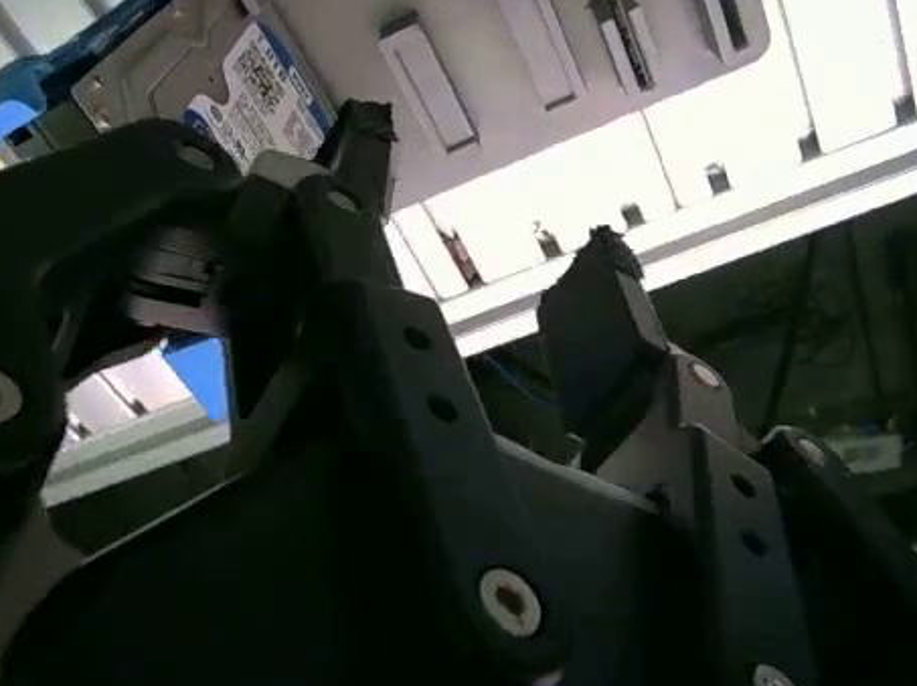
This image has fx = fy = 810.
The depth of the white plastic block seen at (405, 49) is 30.7 cm.
